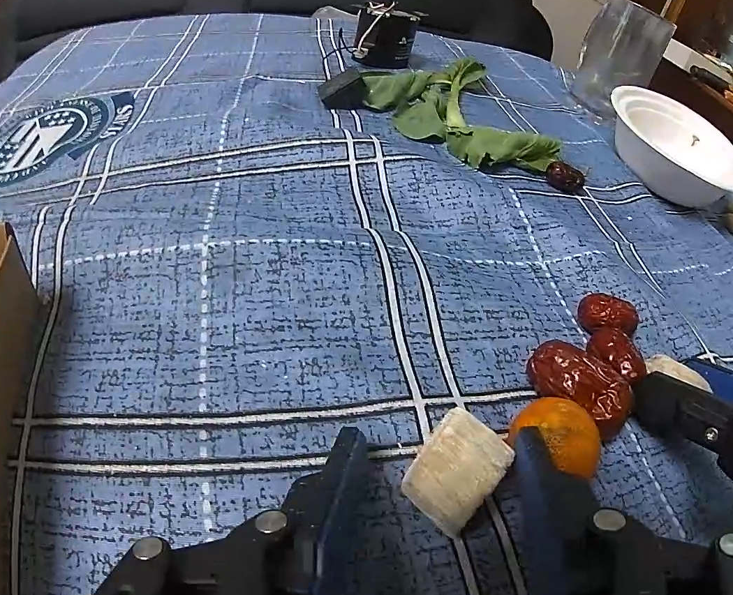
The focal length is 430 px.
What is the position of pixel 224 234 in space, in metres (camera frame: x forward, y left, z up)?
(0.171, 0.059, 0.026)

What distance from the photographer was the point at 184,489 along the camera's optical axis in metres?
0.108

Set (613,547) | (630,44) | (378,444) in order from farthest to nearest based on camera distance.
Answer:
1. (630,44)
2. (378,444)
3. (613,547)

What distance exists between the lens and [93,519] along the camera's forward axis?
95 mm

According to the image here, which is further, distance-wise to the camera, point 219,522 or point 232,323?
point 232,323

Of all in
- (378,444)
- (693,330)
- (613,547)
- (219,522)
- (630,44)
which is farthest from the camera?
(630,44)

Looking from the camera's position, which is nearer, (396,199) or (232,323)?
(232,323)

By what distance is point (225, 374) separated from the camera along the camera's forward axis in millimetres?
137

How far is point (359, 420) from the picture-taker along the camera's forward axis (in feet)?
0.436

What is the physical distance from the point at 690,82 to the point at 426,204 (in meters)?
0.915

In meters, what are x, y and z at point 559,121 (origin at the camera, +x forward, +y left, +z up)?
(0.348, -0.173, 0.168)

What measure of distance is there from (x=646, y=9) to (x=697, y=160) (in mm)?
170

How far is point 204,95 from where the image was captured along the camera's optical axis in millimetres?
277

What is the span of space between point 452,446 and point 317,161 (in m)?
0.170

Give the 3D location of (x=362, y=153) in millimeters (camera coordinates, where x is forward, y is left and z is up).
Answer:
(233, 4, 81)

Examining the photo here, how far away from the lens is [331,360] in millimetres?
146

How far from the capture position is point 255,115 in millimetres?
258

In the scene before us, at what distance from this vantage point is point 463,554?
4.17 inches

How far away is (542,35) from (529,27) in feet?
0.216

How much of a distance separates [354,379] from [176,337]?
0.066 metres

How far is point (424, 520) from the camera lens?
0.372ft

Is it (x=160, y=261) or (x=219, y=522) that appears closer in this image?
(x=219, y=522)

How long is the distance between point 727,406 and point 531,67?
0.484m
